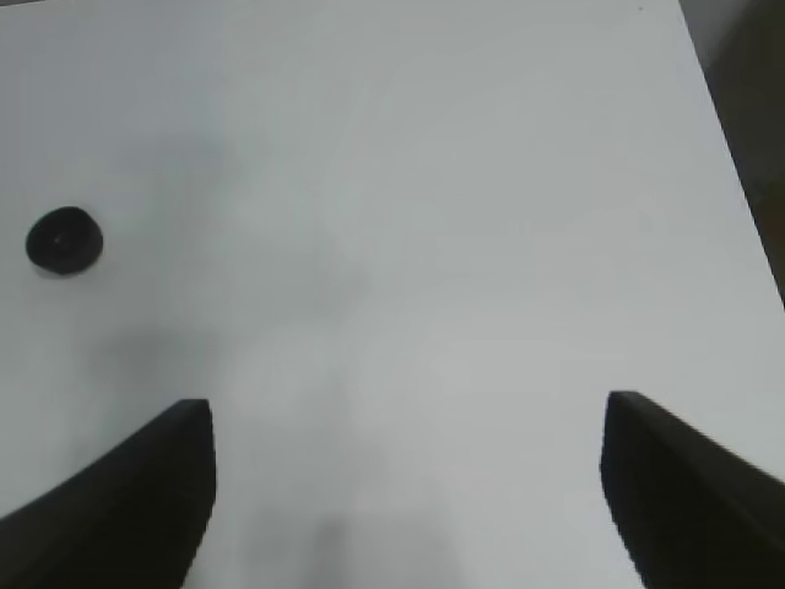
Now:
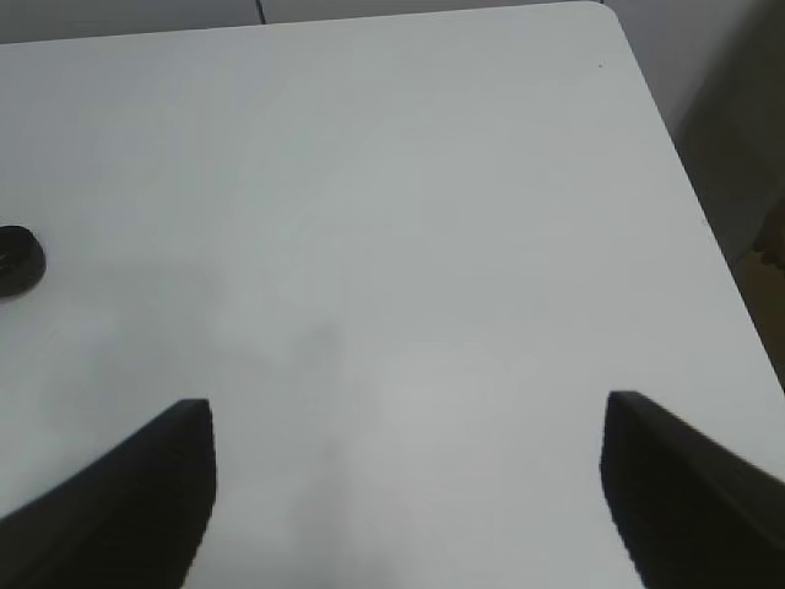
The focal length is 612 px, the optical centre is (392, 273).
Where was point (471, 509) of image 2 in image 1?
[502, 470]
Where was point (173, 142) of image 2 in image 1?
[212, 109]
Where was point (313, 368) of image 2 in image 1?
[357, 339]
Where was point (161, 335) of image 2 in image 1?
[217, 308]
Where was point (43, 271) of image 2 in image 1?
[101, 250]
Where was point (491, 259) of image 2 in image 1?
[524, 226]
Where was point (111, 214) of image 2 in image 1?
[160, 187]
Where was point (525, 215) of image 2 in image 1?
[559, 178]
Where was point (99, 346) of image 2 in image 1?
[164, 320]
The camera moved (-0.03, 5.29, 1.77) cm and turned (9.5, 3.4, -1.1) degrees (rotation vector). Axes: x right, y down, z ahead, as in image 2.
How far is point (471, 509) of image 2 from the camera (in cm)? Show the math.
Match in image 1: (502, 470)
Lens distortion: small
Corrected for the turn = (502, 470) rotated by (-9.5, -3.4, 1.1) degrees = (466, 589)
Parallax in y = 589 - 509 = 80 px
Pixels from centre = 589 - 273 = 316 px
Depth = (focal length · move down - pixels from centre · move ahead) / parallax = (612 · 5.29 - 316 · 1.77) / 80 = (3237.48 - 559.32) / 80 = 2678.16 / 80 = 33.5 cm
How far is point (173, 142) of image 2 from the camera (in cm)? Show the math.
Match in image 1: (212, 109)
Lens distortion: small
Corrected for the turn = (212, 109) rotated by (-9.5, -3.4, 1.1) degrees = (180, 208)
Parallax in y = 208 - 142 = 66 px
Pixels from centre = 208 - 273 = -65 px
Depth = (focal length · move down - pixels from centre · move ahead) / parallax = (612 · 5.29 - (-65) · 1.77) / 66 = (3237.48 - (-115.05)) / 66 = 3352.53 / 66 = 50.8 cm
